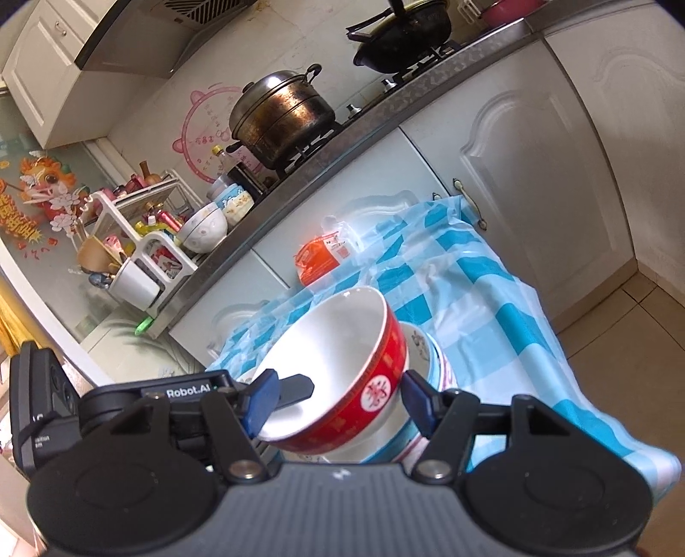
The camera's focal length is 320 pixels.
Measured in 3D, the distance from pixel [349, 471] to pixel [350, 139] is 21 inches.
Out of pixel [423, 153] and pixel [317, 39], the one further from the camera is pixel [317, 39].
The depth at pixel [479, 336] is 9 inches.
Going straight from pixel [317, 39] to pixel [579, 120] covers 32 inches.
Between pixel [579, 120] and pixel [349, 471], the more distant from the lens is pixel [579, 120].
The depth of pixel [219, 286] is 27 inches.
In camera coordinates, pixel [350, 139] has a depth of 19 inches.
